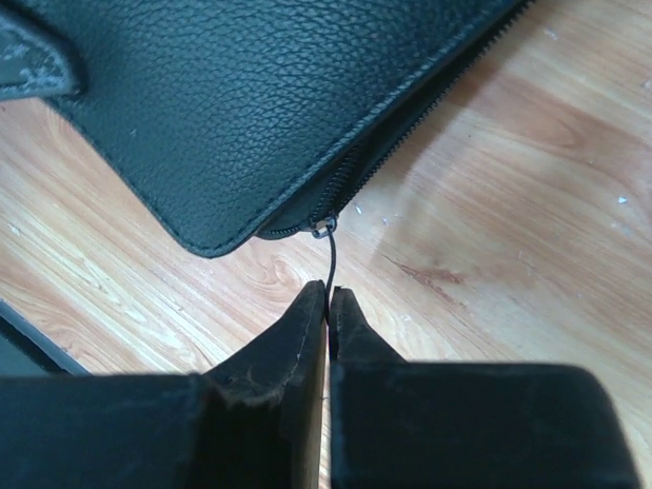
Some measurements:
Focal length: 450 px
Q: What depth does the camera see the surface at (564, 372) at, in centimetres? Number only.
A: 3.3
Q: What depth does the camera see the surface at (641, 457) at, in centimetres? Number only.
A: 14.7
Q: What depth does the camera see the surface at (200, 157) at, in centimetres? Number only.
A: 13.6
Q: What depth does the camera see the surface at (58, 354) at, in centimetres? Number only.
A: 32.7
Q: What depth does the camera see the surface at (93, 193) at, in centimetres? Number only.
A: 23.3
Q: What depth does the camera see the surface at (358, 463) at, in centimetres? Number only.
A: 3.0
